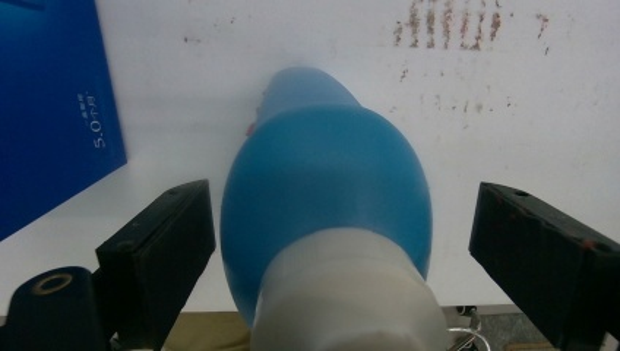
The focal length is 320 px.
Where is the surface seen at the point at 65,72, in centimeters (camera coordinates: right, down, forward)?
(-13.0, -5.5, 16.7)

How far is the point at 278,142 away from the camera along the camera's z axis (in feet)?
0.27

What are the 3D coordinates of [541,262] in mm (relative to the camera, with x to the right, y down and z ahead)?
(53, 20, 72)

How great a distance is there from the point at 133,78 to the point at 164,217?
183mm

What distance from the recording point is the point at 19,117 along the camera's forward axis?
0.455 feet

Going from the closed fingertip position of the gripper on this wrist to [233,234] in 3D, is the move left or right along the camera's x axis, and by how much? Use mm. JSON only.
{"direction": "left", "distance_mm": 29}

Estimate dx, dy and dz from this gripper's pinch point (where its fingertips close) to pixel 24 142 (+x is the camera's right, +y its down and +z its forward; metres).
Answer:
(-0.137, -0.022, 0.027)

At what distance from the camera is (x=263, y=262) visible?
0.236 ft

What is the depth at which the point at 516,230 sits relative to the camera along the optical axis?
0.259ft

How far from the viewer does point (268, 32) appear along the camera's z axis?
21.2 cm

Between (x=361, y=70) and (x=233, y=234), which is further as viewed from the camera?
(x=361, y=70)

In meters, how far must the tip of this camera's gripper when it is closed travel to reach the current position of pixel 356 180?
0.04

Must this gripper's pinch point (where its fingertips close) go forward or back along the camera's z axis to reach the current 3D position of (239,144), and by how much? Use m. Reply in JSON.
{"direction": "forward", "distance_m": 0.122}

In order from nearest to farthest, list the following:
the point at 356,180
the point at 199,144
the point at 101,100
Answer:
the point at 356,180, the point at 101,100, the point at 199,144

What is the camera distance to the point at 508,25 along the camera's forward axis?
21.9cm

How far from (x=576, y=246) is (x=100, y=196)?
11.04 inches

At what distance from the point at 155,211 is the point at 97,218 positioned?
218 mm

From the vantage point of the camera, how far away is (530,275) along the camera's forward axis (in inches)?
2.97

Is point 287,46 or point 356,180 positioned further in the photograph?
point 287,46

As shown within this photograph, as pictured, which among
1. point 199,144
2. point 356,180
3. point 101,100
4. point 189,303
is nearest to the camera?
point 356,180

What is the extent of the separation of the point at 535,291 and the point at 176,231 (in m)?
0.09

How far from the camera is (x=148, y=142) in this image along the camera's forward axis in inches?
9.09

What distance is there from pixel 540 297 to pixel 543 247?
0.039ft

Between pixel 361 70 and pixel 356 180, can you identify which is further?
pixel 361 70

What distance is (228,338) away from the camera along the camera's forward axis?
416 millimetres

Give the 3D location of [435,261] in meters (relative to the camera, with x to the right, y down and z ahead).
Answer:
(0.112, 0.076, 0.284)

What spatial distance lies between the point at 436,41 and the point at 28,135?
241 mm
